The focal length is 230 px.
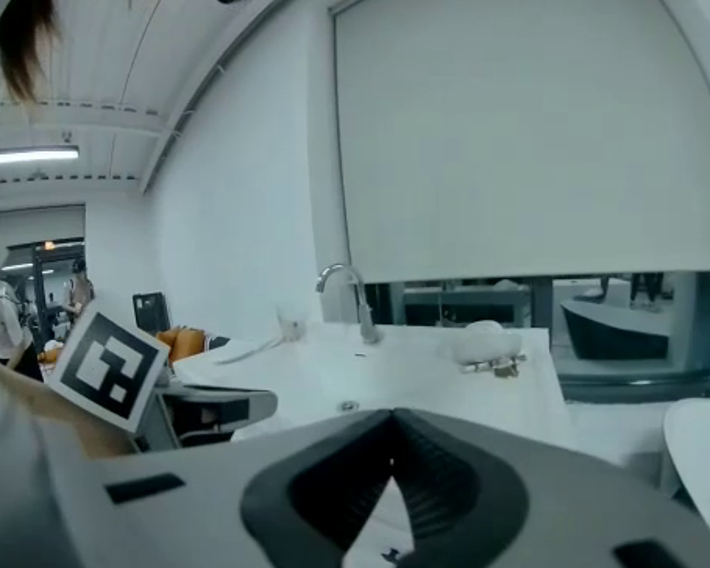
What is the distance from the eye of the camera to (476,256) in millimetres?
729

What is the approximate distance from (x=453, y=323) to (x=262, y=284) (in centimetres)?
96.7

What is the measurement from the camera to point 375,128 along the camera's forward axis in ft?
2.922

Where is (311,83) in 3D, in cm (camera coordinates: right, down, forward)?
(-22.8, -89.3, 87.4)

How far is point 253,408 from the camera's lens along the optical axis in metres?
0.203

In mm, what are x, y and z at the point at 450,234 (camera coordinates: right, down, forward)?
(335, -178, 775)

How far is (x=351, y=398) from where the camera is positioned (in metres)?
0.483

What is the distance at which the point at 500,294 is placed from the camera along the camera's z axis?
1.172 m

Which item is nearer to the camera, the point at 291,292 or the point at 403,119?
the point at 403,119

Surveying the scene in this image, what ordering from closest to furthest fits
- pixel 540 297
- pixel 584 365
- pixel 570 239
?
pixel 570 239 → pixel 540 297 → pixel 584 365

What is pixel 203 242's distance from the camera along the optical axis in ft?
5.160

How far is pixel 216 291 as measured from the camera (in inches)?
59.84

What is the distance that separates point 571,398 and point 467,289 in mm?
815

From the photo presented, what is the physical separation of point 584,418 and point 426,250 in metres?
0.883

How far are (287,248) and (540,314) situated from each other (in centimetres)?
103.2

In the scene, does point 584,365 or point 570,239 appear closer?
point 570,239

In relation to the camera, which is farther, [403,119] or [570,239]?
[403,119]

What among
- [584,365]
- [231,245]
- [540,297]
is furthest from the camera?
[231,245]

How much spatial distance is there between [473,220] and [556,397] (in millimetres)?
607

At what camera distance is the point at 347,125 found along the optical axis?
97.2cm

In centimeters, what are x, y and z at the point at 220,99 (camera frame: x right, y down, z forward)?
(-100.5, -129.8, 134.9)

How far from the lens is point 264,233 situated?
110.1 cm

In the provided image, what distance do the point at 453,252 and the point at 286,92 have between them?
1066 mm
